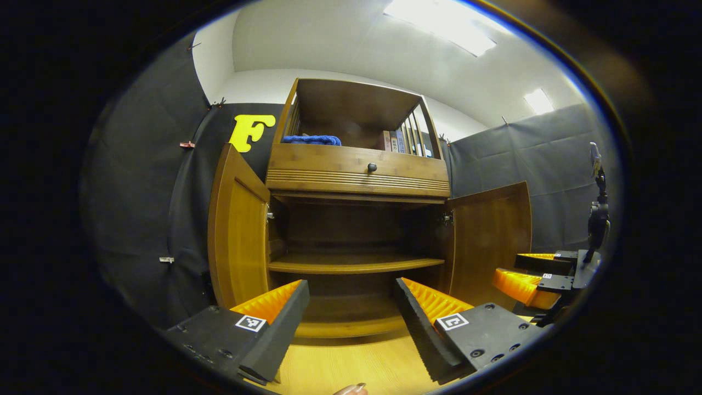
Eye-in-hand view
Question: What distance separates the shoe cabinet at x=356, y=181 from the camera?
Answer: Roughly 47.6 cm.

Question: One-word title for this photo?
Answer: Cabinet

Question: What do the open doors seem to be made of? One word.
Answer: Wood

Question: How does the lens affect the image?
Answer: Fisheye distortion with dark edges

